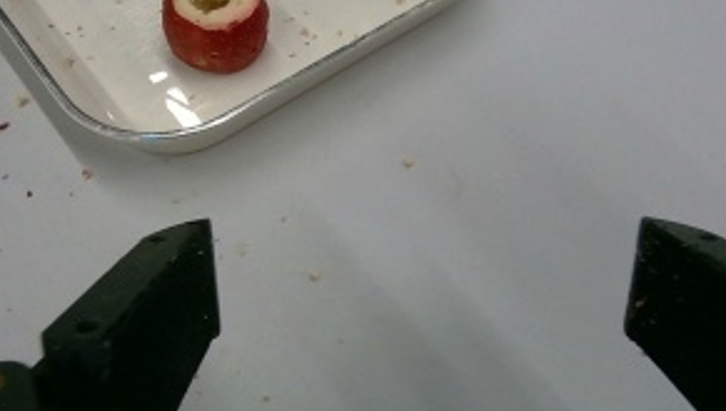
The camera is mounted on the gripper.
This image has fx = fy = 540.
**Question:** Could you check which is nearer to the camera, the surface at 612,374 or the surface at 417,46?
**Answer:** surface at 612,374

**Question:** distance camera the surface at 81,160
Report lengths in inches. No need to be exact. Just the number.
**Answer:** 6

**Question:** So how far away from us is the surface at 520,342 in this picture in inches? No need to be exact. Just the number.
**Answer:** 6

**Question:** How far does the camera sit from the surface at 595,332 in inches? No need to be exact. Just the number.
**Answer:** 6

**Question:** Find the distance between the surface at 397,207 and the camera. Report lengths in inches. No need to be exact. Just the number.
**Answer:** 6

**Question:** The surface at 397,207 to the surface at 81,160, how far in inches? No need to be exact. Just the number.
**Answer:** 4

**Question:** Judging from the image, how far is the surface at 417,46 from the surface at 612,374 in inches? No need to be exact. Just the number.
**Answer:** 5

